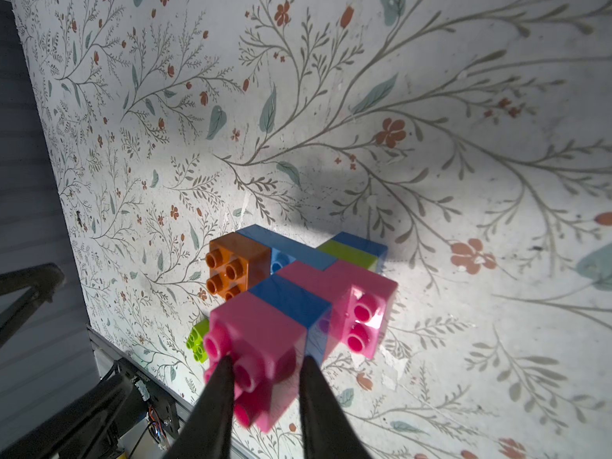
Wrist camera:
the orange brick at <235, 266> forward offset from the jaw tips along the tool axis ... 0.052 meters
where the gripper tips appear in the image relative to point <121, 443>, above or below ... above
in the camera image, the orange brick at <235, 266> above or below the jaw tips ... above
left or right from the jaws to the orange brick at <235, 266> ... left
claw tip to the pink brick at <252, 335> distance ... 0.017 meters
